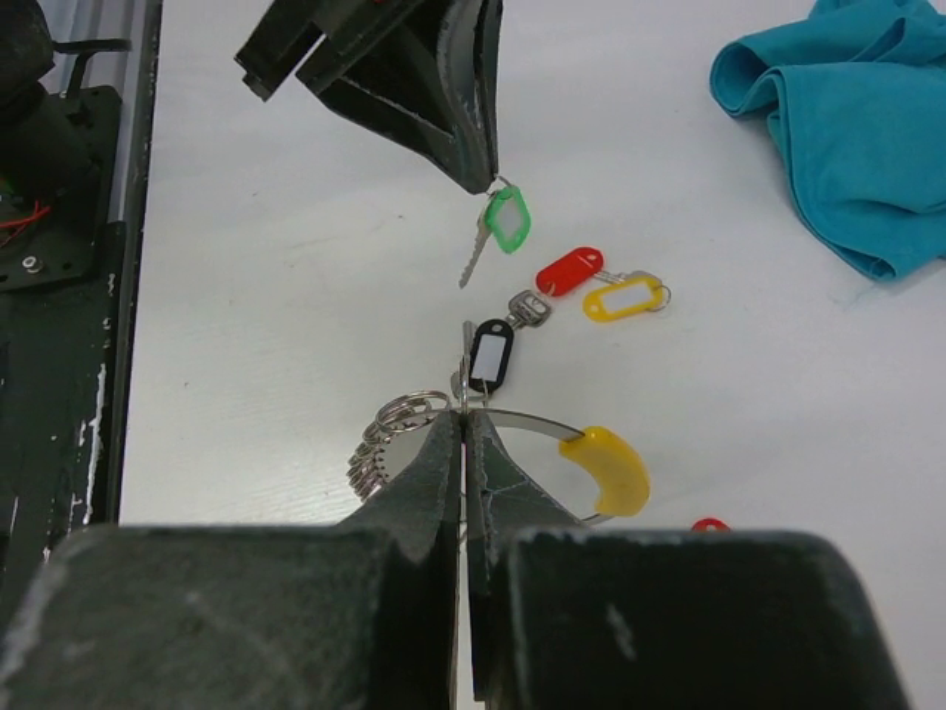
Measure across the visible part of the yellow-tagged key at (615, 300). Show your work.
True size ≈ 5.0 cm
Endpoints: (584, 309), (664, 288)
Apparent size = √((664 − 584)² + (309 − 288)²) = 83 px
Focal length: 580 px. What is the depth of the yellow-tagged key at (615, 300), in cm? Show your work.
Distance from the camera = focal length × true size / apparent size = 580 × 5.0 / 83 = 34.9 cm
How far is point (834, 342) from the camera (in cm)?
32.6
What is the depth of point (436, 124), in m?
0.215
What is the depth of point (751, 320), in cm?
33.6
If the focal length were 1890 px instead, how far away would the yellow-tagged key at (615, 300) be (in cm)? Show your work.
Distance from the camera = focal length × true size / apparent size = 1890 × 5.0 / 83 = 113.9 cm
